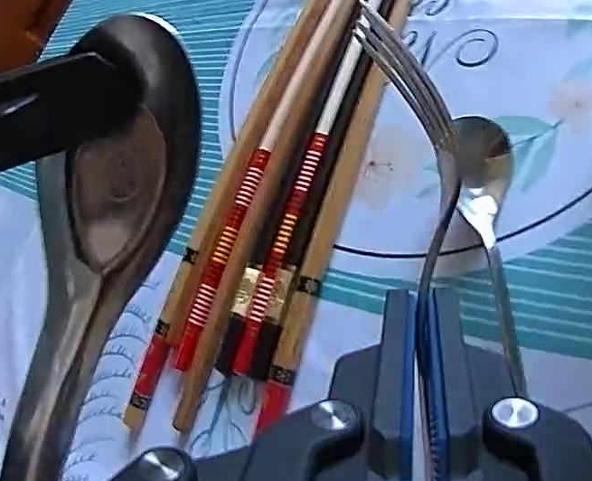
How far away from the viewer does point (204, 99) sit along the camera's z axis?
0.820ft

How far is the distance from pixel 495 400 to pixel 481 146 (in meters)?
0.10

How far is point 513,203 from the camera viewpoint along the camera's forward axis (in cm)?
15.2

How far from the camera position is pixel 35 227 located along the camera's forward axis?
1.002 ft

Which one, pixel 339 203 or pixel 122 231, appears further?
pixel 339 203

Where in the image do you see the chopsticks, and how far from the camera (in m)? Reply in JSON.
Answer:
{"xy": [308, 152], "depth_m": 0.195}

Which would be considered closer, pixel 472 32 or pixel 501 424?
pixel 501 424

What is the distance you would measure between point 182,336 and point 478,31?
0.510ft

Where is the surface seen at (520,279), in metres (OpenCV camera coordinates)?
(0.061, 0.012, 0.145)

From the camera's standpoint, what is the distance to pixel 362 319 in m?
0.17

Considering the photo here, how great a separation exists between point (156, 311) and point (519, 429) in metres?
0.17

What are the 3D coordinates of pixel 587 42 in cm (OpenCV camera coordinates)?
(9.4, -6.4, 15.3)

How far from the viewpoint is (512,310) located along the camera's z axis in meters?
0.14

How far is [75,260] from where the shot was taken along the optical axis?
0.12 metres

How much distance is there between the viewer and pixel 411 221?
0.557 ft

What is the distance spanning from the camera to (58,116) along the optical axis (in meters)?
0.10

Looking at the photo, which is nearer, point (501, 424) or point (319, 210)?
point (501, 424)

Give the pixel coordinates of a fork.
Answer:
(416, 89)

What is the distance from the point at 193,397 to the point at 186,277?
45 mm
